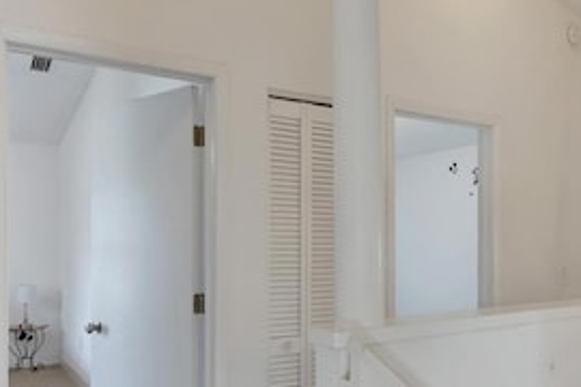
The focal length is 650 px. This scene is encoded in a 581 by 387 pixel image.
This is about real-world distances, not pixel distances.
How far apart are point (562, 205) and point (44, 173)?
5518mm

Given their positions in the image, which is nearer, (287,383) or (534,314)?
(534,314)

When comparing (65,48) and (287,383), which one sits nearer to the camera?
(65,48)

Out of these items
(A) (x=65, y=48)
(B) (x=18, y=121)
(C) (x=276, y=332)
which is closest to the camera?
(A) (x=65, y=48)

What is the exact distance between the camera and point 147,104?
3.17m

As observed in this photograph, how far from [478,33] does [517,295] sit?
152 centimetres

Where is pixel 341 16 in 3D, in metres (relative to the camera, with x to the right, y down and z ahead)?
(0.12, -0.43, 1.63)

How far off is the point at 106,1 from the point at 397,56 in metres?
1.49

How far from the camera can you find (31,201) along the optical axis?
722cm

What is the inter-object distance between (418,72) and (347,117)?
78.7 inches

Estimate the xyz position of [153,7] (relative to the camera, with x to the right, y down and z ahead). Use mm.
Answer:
(-537, -725, 2645)

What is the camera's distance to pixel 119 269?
325cm

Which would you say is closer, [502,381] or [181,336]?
[502,381]

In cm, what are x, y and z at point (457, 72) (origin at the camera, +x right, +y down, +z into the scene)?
(92, -66, 364)

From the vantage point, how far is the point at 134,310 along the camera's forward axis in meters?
3.11

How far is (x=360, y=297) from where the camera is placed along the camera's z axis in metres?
1.54

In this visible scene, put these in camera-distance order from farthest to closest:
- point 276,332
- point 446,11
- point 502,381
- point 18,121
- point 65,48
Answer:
1. point 18,121
2. point 446,11
3. point 276,332
4. point 65,48
5. point 502,381

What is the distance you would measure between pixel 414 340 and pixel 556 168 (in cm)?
287

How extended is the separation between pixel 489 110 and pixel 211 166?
1.82m

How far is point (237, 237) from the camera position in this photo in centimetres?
276

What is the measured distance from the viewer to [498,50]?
3854 millimetres

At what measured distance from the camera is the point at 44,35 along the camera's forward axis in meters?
2.36

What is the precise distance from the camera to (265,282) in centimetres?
283
